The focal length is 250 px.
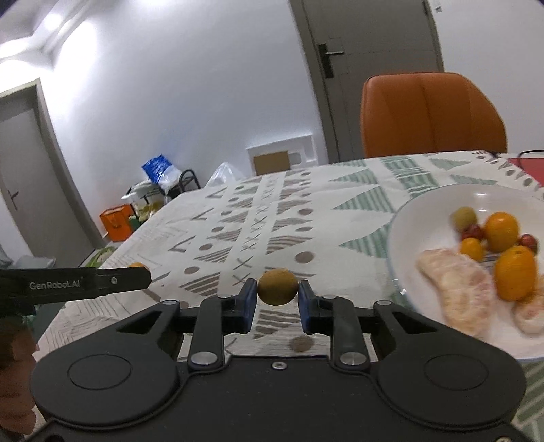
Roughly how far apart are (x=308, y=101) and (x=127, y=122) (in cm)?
145.1

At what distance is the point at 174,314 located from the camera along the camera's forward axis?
0.263ft

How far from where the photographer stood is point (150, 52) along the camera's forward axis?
1.36 m

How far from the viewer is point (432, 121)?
0.58 meters

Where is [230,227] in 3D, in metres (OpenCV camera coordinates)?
(-0.067, 0.004, 0.343)

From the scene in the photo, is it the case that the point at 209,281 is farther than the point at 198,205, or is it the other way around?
the point at 198,205

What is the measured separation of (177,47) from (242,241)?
1.75 meters

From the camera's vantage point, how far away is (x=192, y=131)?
1.67 meters

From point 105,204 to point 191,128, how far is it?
137.0cm

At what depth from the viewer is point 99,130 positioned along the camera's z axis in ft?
5.75

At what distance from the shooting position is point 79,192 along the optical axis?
6.536ft

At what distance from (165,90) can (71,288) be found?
1.88m

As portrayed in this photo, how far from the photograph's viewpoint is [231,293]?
232 mm

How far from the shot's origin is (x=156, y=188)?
1.81m

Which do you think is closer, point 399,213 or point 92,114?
point 399,213

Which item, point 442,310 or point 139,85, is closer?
point 442,310

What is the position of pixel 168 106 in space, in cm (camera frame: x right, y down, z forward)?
(-80.9, -86.2, 158.7)

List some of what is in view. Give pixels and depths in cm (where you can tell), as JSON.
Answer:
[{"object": "brownish round fruit", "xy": [277, 286], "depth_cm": 12.6}, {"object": "plate", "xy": [408, 221], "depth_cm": 20.4}, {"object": "citrus fruit", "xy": [138, 264]}]
